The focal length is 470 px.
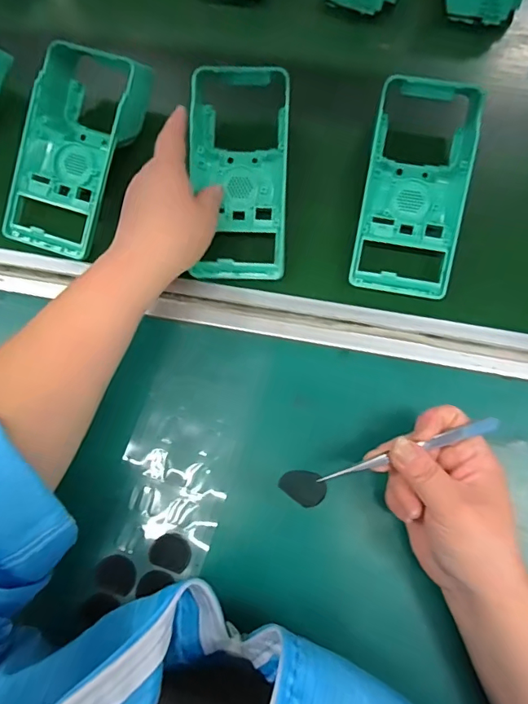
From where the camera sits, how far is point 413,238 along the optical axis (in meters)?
0.392

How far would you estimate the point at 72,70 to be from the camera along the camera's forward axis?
1.441 ft

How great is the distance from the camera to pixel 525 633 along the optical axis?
25.7 centimetres

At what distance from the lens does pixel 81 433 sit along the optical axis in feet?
1.055

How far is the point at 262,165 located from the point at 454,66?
224 millimetres

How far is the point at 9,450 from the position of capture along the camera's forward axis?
0.879 ft

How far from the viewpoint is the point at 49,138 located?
428mm

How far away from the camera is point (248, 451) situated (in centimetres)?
35.9

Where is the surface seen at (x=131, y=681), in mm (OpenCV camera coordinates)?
(-58, 144, 196)

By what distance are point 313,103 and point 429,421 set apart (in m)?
0.325

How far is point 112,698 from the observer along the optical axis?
192 millimetres

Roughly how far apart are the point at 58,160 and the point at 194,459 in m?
0.295

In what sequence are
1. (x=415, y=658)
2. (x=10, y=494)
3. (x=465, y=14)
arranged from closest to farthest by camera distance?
1. (x=10, y=494)
2. (x=415, y=658)
3. (x=465, y=14)

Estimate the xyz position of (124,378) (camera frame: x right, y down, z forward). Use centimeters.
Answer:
(-11.0, 2.2, 36.6)

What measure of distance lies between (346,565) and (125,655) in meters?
0.197

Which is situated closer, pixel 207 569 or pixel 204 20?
pixel 207 569

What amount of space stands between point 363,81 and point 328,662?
47.9 cm

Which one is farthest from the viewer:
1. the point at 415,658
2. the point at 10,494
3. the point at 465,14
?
the point at 465,14

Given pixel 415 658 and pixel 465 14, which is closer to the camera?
pixel 415 658

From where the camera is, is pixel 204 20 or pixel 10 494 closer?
pixel 10 494

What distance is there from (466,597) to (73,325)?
0.978 ft

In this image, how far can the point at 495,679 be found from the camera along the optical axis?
10.79 inches

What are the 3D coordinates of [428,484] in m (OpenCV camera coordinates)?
(0.101, 0.082, 0.281)
